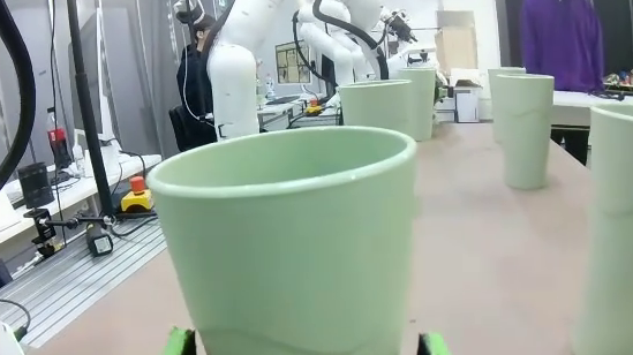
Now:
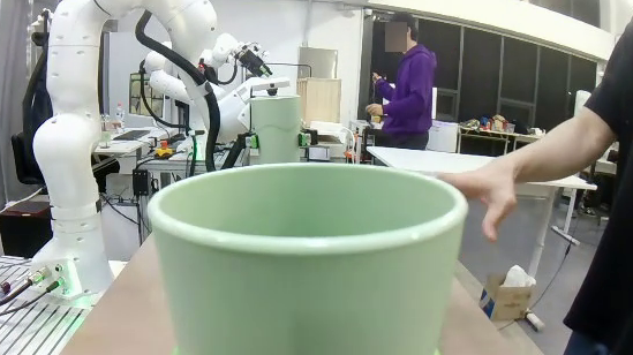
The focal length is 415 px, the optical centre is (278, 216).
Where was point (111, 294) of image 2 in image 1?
hidden
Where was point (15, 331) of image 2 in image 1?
hidden
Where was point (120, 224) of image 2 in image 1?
hidden
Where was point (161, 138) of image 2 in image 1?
[311, 100]
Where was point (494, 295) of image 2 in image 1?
out of view
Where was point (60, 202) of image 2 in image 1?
[222, 121]
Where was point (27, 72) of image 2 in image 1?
[173, 56]
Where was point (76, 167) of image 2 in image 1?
[235, 89]
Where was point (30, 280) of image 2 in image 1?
hidden
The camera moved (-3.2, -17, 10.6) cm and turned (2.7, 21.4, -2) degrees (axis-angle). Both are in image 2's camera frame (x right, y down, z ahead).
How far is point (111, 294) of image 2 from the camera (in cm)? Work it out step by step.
Match in image 1: hidden, so can't triangulate
Depth ≈ 61.7 cm
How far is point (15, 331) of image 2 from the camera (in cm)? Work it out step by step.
Match in image 1: hidden, so can't triangulate
Depth ≈ 69.7 cm
